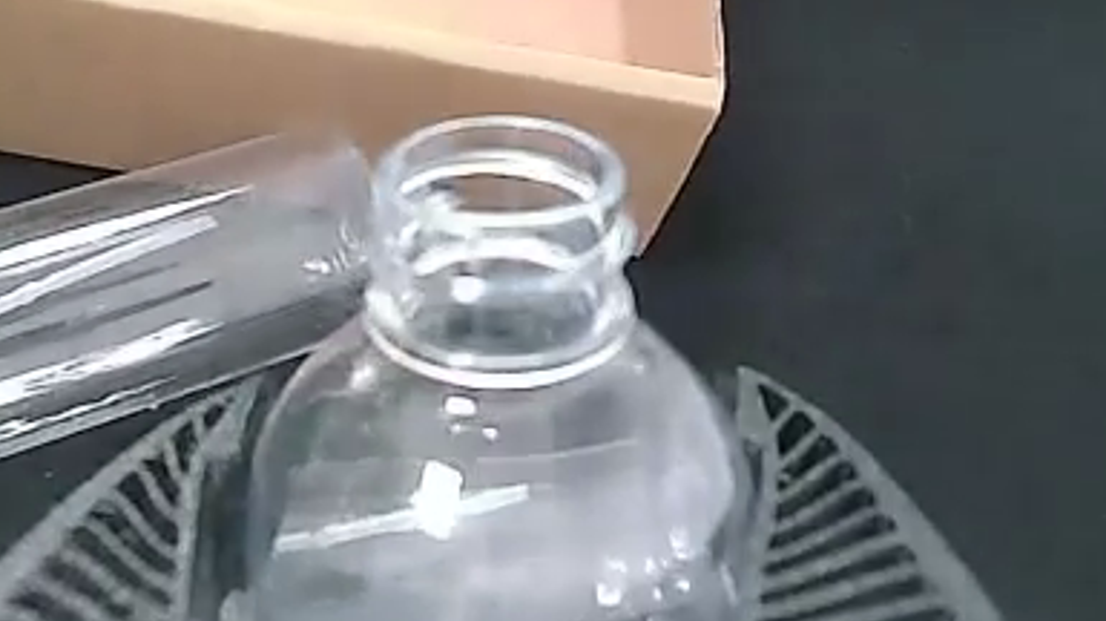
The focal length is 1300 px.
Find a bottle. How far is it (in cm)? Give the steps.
Position in the image: (501, 484)
Edges: (251, 506), (745, 506)
Span in pixels = 745 − 251 = 494 px
True span ≈ 4.2 cm
Distance = focal length × true span ÷ span in pixels = 1300 × 4.2 ÷ 494 = 11.1 cm
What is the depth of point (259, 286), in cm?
23.5
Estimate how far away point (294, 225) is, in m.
0.235
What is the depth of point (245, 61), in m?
0.244
